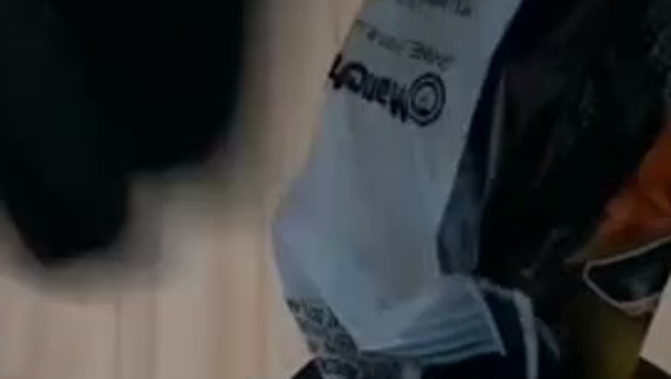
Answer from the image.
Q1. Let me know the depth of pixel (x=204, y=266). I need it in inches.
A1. It's 14.4 inches away.

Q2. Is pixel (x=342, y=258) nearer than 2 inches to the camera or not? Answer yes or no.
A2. no

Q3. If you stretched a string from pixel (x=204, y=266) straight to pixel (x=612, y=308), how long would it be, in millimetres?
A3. The distance is about 306 millimetres.

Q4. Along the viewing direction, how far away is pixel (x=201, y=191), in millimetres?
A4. Pixel (x=201, y=191) sits about 389 millimetres away.

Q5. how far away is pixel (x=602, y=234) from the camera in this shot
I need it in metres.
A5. I'd estimate 0.070 metres.

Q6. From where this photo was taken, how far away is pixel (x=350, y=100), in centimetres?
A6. Maybe 8.2 centimetres.

